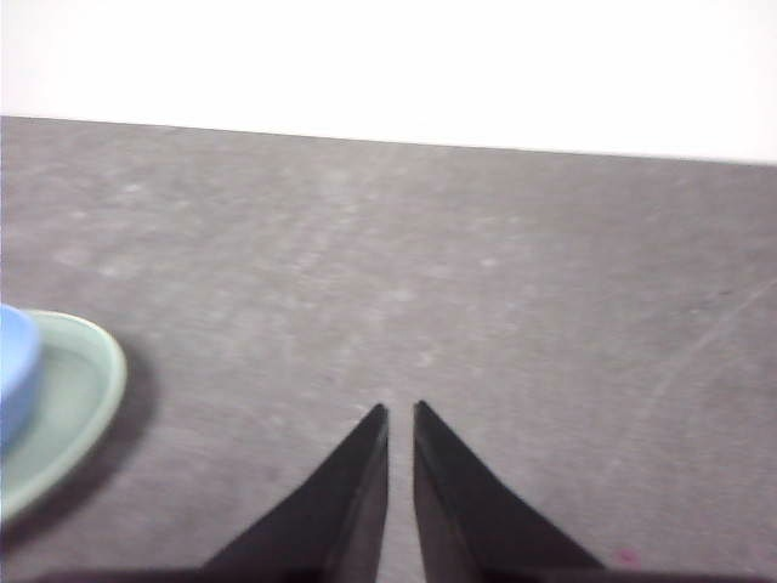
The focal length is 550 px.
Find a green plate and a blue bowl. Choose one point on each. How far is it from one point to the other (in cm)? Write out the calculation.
Green plate: at (85, 364), depth ≈ 36.5 cm
Blue bowl: at (20, 337), depth ≈ 32.8 cm
Offset across the image ≈ 2.8 cm
Depth offset = 36.5 - 32.8 = 3.7 cm
Straight-line distance = √(offset across the image² + depth offset²) = √(2.8² + 3.7²) = 4.6 cm
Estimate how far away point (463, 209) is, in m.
0.570
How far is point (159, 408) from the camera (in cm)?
34.4
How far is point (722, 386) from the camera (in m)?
0.355
